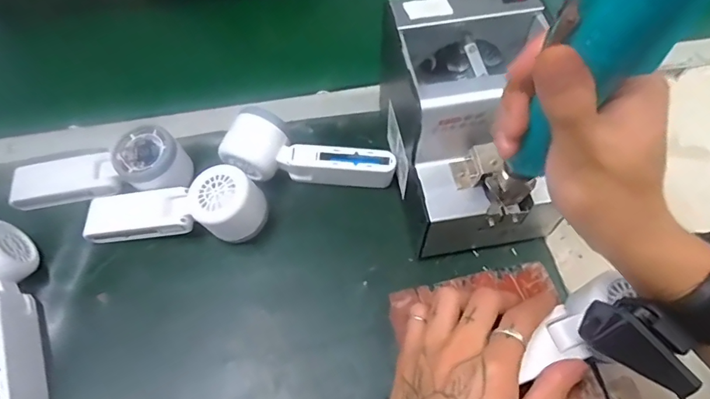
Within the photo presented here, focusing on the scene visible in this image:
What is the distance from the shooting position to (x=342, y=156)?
0.419 metres

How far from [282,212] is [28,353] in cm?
23.2

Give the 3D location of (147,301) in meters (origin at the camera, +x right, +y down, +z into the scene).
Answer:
(-0.184, 0.090, 0.398)

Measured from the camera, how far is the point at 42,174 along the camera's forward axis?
1.390 ft

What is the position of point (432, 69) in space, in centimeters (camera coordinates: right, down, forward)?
(6.9, -11.6, 40.0)

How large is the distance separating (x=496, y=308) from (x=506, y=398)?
59 millimetres

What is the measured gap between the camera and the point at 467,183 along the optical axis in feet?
1.167

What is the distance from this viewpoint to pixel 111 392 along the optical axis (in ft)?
1.186

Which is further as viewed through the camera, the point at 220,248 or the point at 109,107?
the point at 109,107

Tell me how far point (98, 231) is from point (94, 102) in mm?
216

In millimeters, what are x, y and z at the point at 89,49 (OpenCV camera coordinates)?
(-325, -183, 550)

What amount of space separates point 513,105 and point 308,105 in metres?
0.283

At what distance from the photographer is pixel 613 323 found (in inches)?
10.63

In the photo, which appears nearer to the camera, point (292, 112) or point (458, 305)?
point (458, 305)

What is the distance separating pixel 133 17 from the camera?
1.891ft

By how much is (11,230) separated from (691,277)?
0.510m

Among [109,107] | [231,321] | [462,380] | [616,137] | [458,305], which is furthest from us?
[109,107]

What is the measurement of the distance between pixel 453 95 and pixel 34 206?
39.3cm

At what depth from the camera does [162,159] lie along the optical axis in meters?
0.412

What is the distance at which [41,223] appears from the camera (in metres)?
0.420

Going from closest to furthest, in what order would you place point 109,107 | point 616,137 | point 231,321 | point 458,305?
point 616,137 → point 458,305 → point 231,321 → point 109,107

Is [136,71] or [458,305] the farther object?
[136,71]

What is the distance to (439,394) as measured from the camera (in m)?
0.273
